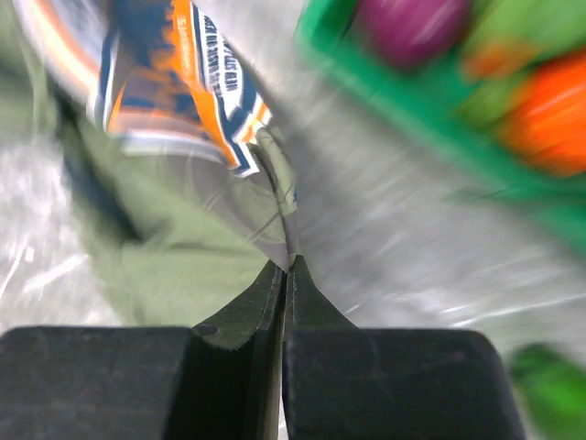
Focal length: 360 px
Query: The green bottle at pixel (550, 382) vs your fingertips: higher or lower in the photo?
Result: lower
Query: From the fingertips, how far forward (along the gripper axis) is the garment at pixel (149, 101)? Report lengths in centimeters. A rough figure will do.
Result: 16 centimeters
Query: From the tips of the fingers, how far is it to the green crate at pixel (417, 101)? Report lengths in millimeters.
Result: 138 millimeters
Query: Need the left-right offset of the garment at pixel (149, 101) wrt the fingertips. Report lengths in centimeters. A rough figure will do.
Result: left 11 centimeters
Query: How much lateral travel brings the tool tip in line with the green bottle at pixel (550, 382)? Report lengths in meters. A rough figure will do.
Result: right 0.19 meters
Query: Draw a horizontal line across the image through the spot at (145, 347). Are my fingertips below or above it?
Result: above
